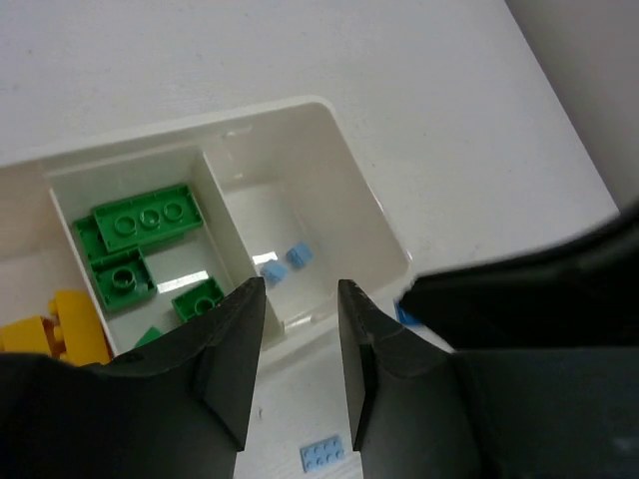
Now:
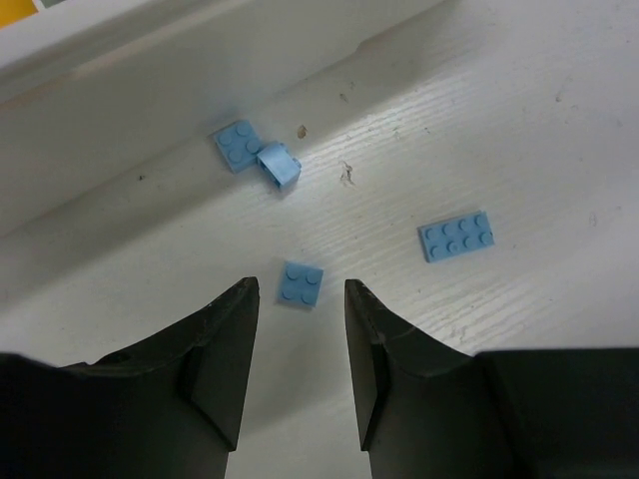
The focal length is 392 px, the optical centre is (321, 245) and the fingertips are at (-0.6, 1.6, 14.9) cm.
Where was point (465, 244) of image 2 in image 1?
[328, 460]
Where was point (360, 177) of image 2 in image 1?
[267, 415]
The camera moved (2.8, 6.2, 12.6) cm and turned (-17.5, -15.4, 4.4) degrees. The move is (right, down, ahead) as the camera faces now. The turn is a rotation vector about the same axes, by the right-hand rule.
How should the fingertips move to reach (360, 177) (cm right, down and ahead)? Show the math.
In image 1: (267, 415)
Lens distortion: small
Without the rotation = (267, 415) rotated by (17.5, 15.4, -4.4) degrees = (382, 285)
Shift in y = 285 − 177 = 108 px
Pixels from centre = 285 − 245 = 40 px
Depth = (focal length × move down − pixels from centre × move ahead) ÷ shift = (392 × 6.2 − 40 × 12.6) ÷ 108 = (2430.4 − 504) ÷ 108 = 1926.4 ÷ 108 = 17.8 cm
Right of the camera = (x − centre x) × depth ÷ focal length = (360 − 321) × 17.8 ÷ 392 = 1.8 cm
Down from the camera = (y − centre y) × depth ÷ focal length = (177 − 245) × 17.8 ÷ 392 = -3.1 cm
From the fingertips = (right, down, depth) − fingertips = (1.8, -3.1, 17.8) − (-0.6, 1.6, 14.9) = (2.4, -4.7, 2.9) cm
Between the fingers? no
